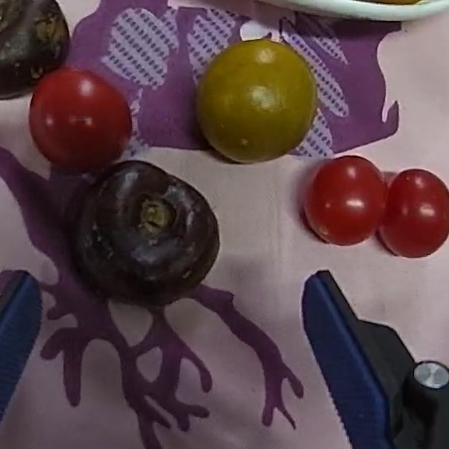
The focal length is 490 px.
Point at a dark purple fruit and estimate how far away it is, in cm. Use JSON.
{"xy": [142, 236], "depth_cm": 13.4}
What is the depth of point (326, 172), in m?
0.157
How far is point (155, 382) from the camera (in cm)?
13.9
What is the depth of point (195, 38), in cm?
17.8
